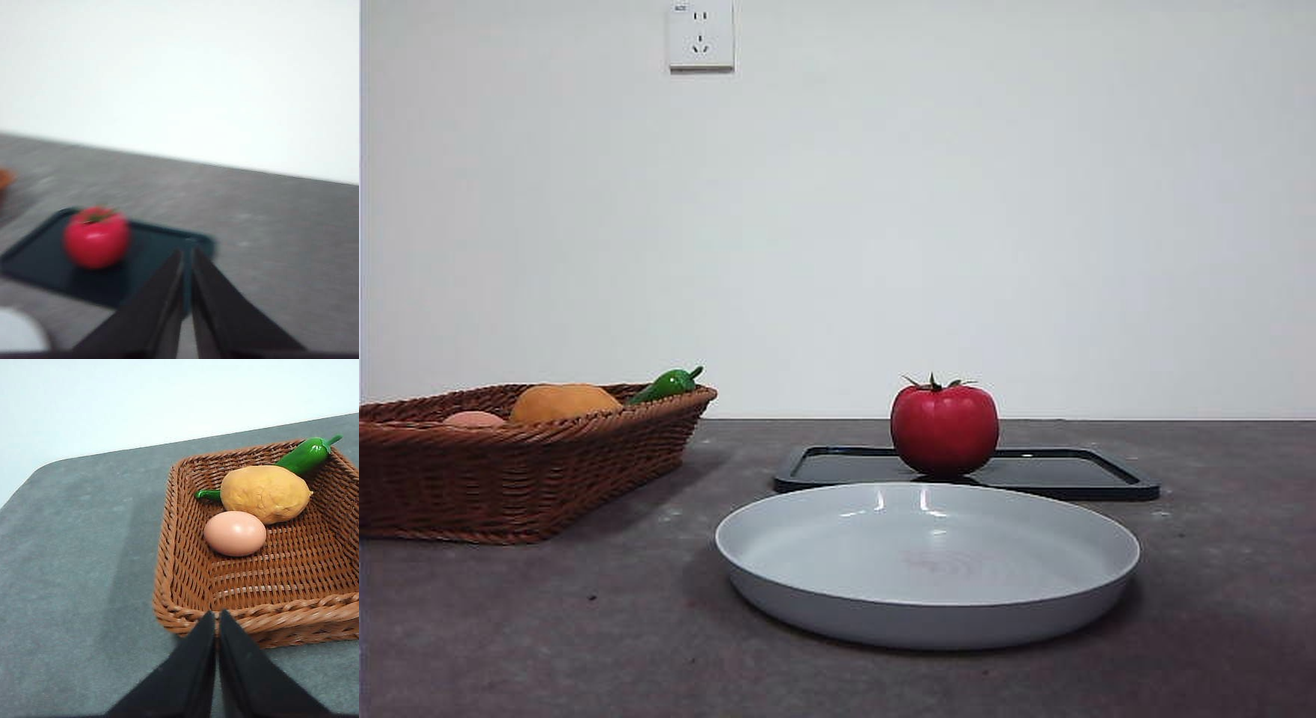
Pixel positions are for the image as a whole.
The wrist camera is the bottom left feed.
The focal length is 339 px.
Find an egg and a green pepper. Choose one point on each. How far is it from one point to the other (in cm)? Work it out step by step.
Egg: pixel (234, 533), depth ≈ 30.7 cm
Green pepper: pixel (301, 455), depth ≈ 38.3 cm
Offset in the image plane ≈ 11.9 cm
Depth offset = 38.3 - 30.7 = 7.6 cm
Total distance = √(offset in the image plane² + depth offset²) = √(11.9² + 7.6²) = 14.1 cm
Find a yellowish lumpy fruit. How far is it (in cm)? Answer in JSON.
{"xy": [264, 493], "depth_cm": 33.4}
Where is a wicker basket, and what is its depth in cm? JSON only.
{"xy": [294, 617], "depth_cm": 19.4}
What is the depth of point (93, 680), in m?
0.245
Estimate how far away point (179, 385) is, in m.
0.649
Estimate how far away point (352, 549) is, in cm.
30.7
